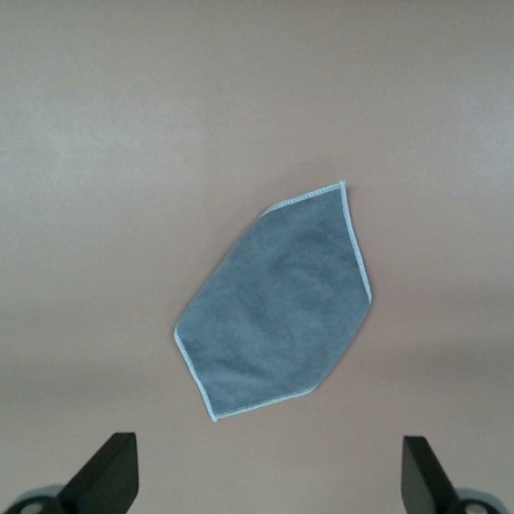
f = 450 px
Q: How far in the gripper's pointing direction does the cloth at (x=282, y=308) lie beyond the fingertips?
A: ~38.2 centimeters
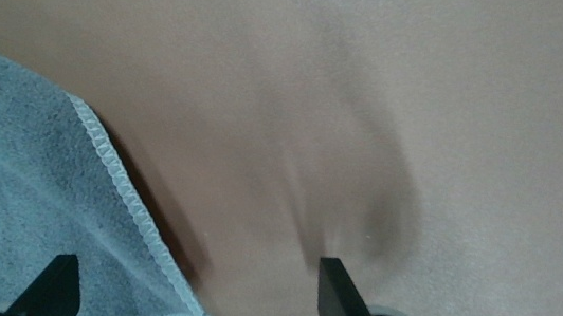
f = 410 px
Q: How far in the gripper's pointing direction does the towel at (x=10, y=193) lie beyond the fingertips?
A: ~2.8 centimeters
